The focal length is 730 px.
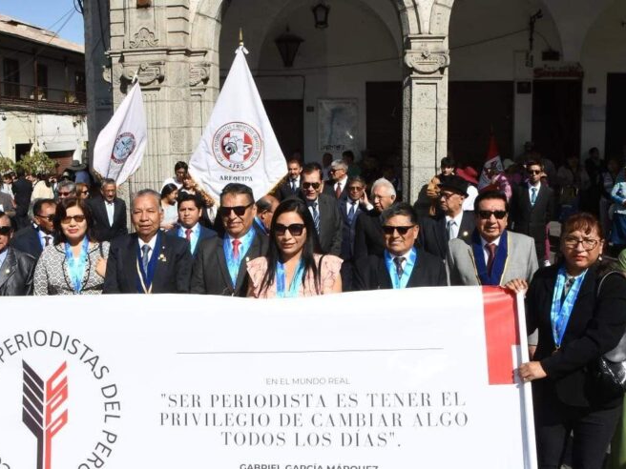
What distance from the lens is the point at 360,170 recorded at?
15.6 m

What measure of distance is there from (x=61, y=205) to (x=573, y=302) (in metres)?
3.39

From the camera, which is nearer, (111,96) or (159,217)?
(159,217)

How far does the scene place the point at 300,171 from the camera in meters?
10.1

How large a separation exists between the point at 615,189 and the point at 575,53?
7606mm

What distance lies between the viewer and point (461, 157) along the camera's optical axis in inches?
653

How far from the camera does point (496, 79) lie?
16465 mm

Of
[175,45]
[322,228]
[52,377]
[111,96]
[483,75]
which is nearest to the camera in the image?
[52,377]

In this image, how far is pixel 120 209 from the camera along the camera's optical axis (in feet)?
29.1

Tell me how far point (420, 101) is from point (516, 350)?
7.25 m

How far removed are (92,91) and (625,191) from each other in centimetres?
905

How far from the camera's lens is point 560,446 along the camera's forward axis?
3713 mm

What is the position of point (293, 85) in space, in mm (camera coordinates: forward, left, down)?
(16933, 456, -3481)

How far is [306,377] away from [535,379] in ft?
3.78

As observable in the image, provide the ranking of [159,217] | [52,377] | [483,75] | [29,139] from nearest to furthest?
[52,377], [159,217], [483,75], [29,139]

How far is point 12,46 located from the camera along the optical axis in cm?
3165

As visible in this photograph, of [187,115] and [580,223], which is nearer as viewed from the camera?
[580,223]

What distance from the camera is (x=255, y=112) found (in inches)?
271

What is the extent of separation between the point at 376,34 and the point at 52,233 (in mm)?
11763

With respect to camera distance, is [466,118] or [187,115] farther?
[466,118]

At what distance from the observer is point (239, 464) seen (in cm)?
352

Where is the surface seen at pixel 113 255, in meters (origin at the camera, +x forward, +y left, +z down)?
(4.94, 1.36, 0.15)

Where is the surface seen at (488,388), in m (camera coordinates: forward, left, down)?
(3.49, -0.84, 0.74)
